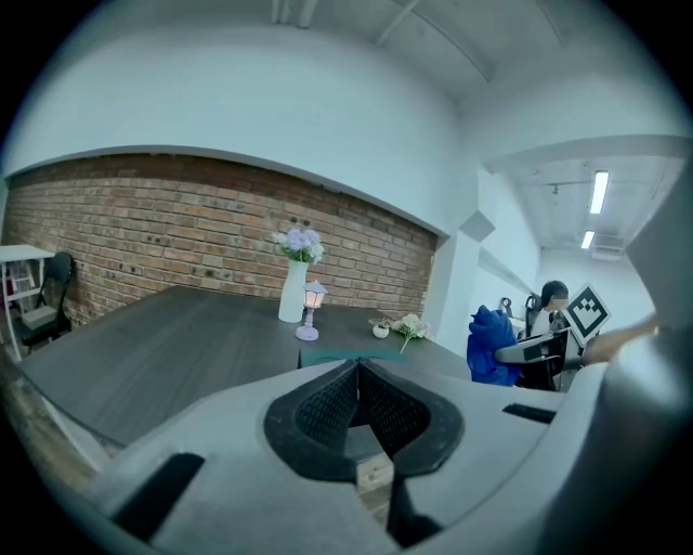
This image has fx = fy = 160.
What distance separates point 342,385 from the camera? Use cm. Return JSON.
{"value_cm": 8.0}
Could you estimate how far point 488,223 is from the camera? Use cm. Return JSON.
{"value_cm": 107.4}
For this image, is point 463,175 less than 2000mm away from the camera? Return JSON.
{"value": true}
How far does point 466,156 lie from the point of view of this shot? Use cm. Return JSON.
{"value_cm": 103.2}
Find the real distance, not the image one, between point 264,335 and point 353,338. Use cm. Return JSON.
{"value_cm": 29.8}
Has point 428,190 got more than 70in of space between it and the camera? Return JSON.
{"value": false}
